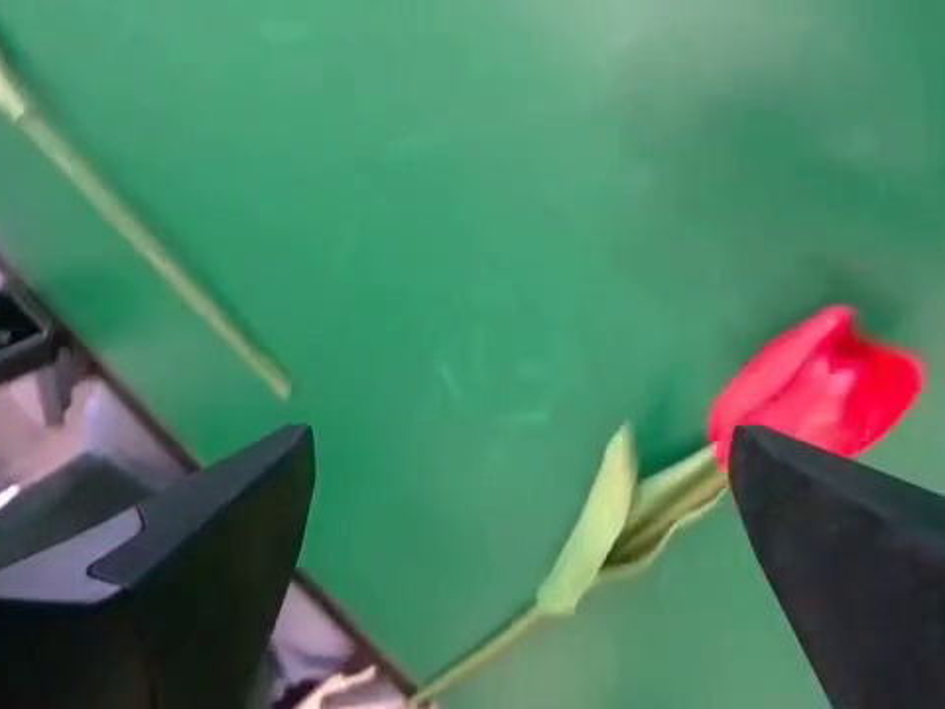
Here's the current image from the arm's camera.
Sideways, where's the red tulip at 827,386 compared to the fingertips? right by 6.9 cm
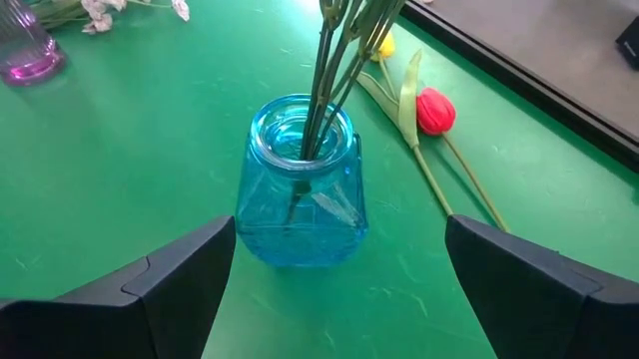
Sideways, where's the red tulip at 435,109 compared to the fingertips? right by 9.8 cm
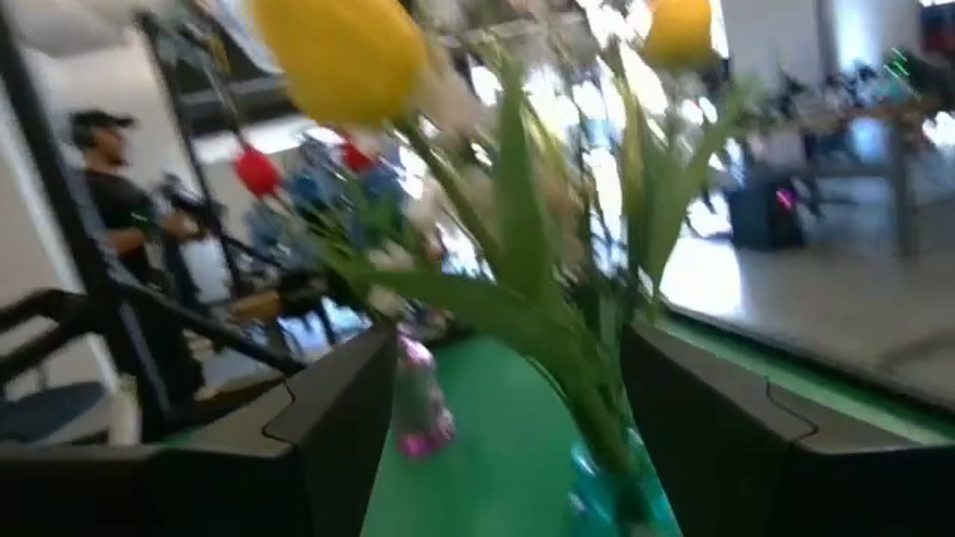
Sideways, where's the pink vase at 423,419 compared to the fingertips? left by 6.5 cm
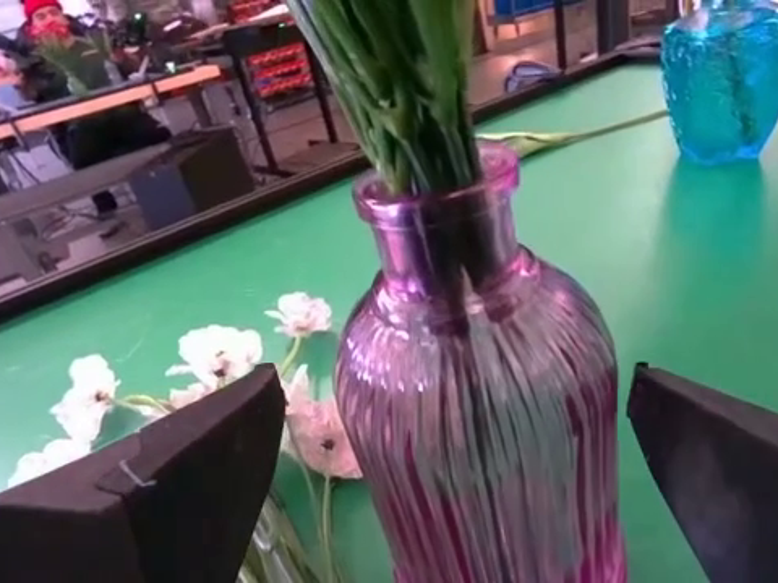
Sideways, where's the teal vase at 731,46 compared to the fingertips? right by 19.3 cm
